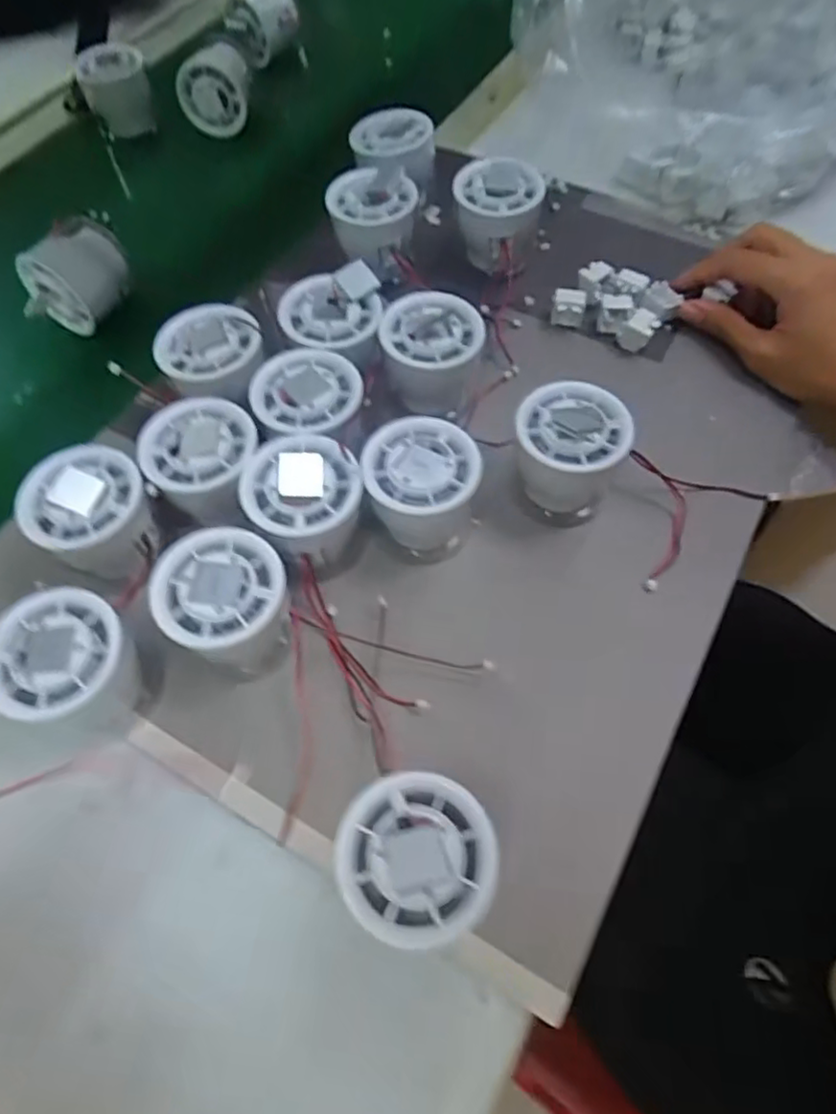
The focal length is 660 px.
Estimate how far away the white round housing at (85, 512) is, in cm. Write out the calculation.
Endpoints: (12, 520), (154, 520)
True size ~ 7.2 cm
Size in pixels = 154 - 12 = 142 px
Distance = focal length * true size / size in pixels = 660 * 7.2 / 142 = 33.5 cm
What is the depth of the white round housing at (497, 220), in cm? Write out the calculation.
Endpoints: (498, 157), (498, 272)
True size ~ 7.7 cm
Size in pixels = 272 - 157 = 115 px
Distance = focal length * true size / size in pixels = 660 * 7.7 / 115 = 44.2 cm
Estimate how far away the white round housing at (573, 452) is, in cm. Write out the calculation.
Endpoints: (567, 380), (567, 524)
True size ~ 7.7 cm
Size in pixels = 524 - 380 = 144 px
Distance = focal length * true size / size in pixels = 660 * 7.7 / 144 = 35.3 cm
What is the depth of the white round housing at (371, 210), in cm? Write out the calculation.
Endpoints: (371, 167), (371, 264)
True size ~ 6.4 cm
Size in pixels = 264 - 167 = 97 px
Distance = focal length * true size / size in pixels = 660 * 6.4 / 97 = 43.5 cm
